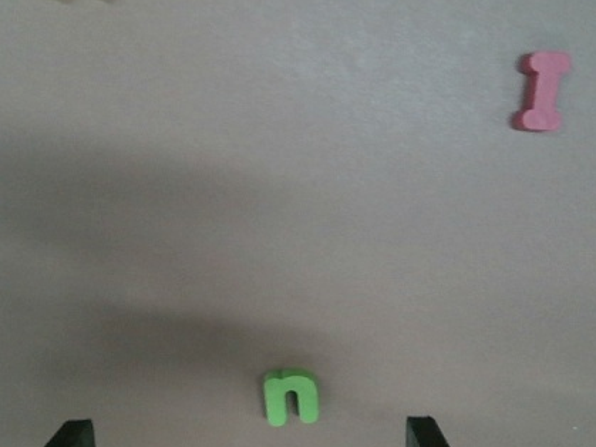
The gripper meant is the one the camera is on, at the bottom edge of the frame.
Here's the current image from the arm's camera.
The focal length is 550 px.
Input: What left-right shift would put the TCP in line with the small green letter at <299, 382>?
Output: 0.7 inches to the right.
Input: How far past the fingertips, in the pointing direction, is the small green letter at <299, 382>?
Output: About 3.0 inches.
